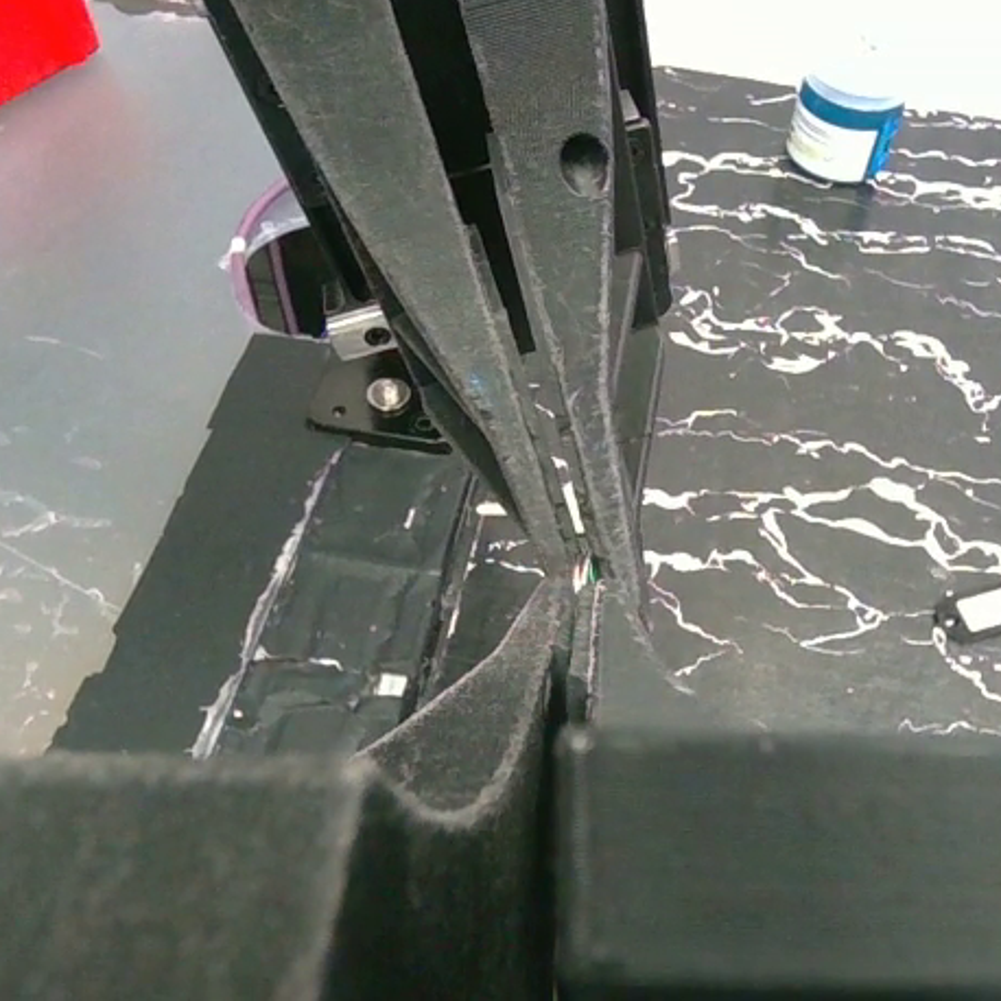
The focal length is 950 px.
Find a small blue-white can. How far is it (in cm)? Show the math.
Location: (849, 114)
Opposite edges: (795, 108), (891, 140)
Apparent size = √((891 − 795)² + (140 − 108)²) = 101 px
True size ≈ 6.1 cm
Distance from the camera = focal length × true size ÷ apparent size = 950 × 6.1 ÷ 101 = 57.4 cm
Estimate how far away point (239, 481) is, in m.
0.42
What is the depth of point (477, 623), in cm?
38.5
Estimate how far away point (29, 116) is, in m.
0.57
